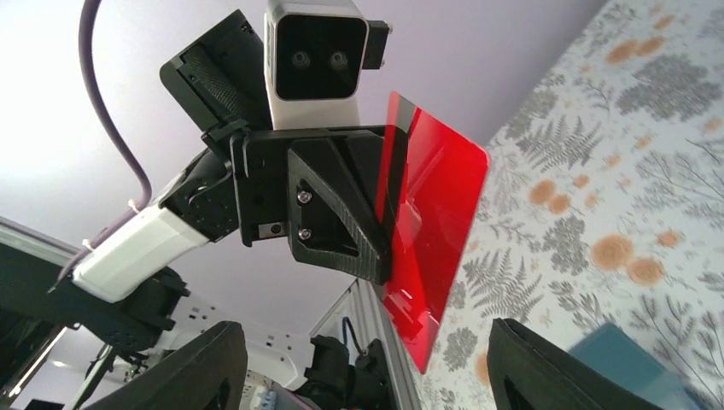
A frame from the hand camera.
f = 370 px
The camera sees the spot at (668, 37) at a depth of 475 mm.
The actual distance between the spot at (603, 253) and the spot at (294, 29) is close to 406 mm.
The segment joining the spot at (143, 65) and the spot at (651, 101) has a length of 745 mm.
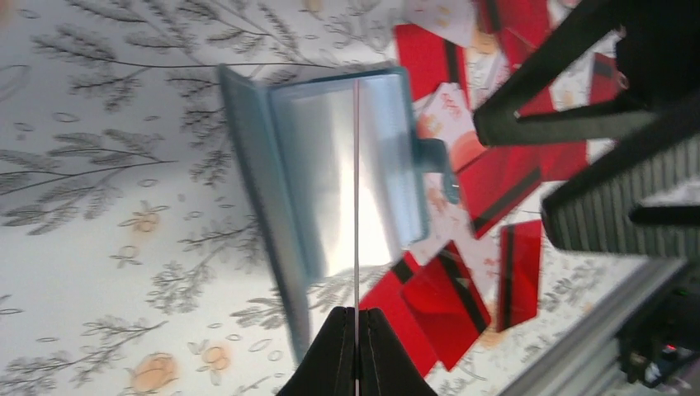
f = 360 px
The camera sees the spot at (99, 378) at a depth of 152 mm.
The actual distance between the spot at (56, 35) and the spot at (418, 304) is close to 227 mm.
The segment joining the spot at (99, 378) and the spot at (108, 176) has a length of 87 mm.
